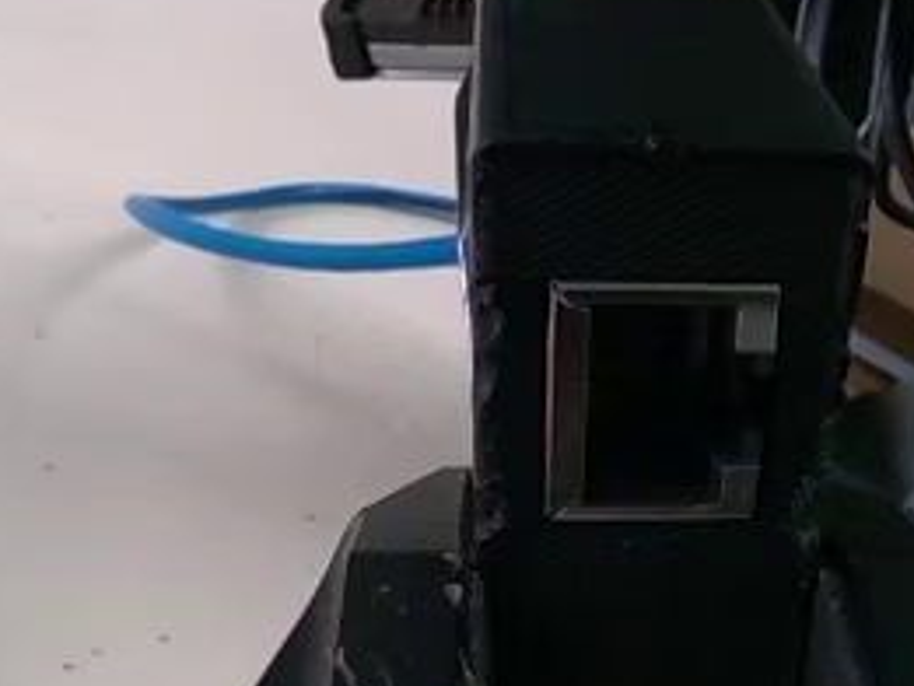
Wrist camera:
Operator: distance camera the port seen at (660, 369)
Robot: 7.9 centimetres
